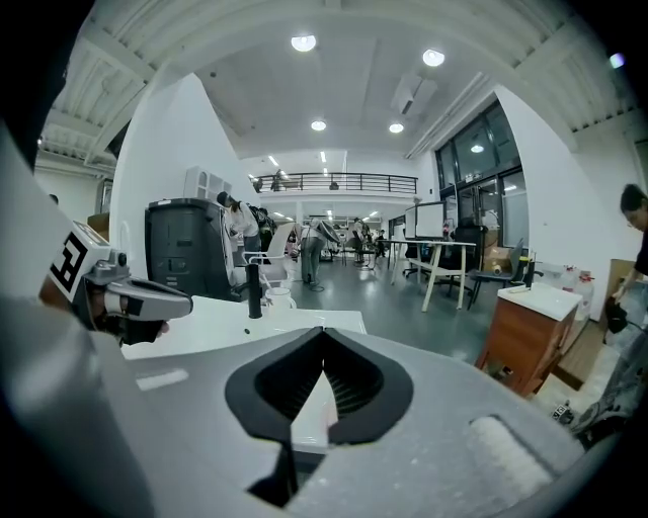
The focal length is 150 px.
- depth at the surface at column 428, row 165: 447 cm.
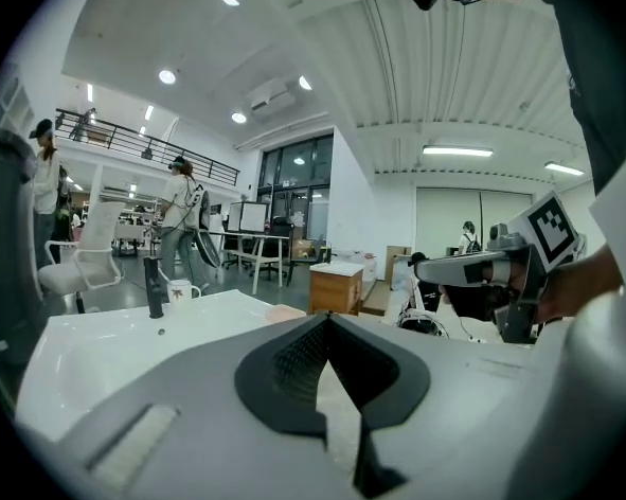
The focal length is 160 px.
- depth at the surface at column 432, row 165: 276 cm.
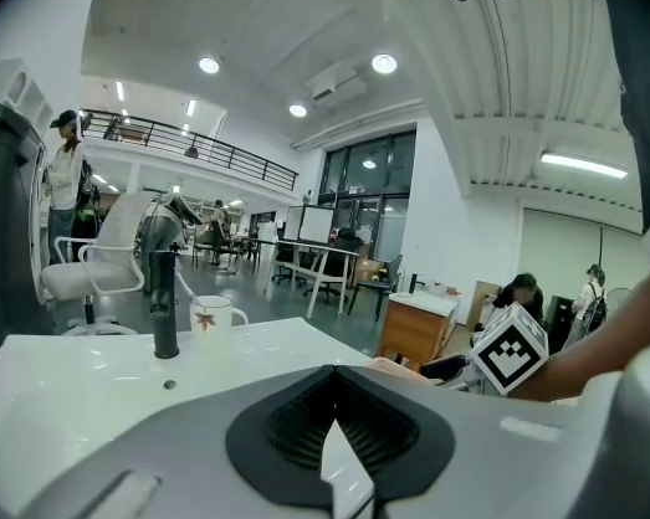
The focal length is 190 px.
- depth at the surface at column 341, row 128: 504 cm.
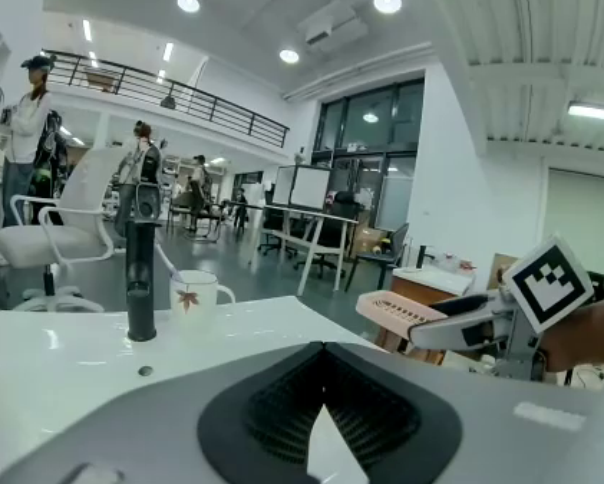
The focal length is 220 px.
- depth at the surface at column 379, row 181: 457 cm.
